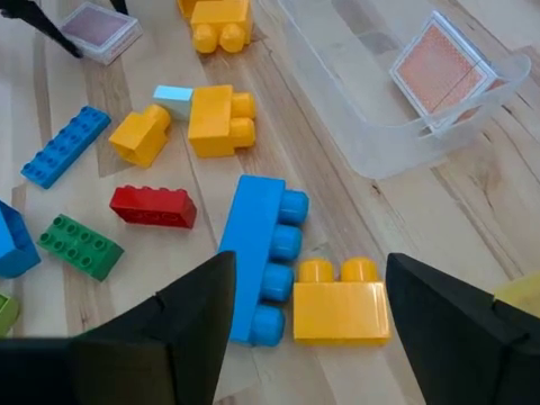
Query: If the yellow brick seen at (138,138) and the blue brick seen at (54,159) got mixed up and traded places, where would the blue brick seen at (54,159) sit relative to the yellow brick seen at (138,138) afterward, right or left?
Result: Right.
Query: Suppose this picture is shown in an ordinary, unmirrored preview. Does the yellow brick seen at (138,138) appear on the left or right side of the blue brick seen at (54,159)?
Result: Right.
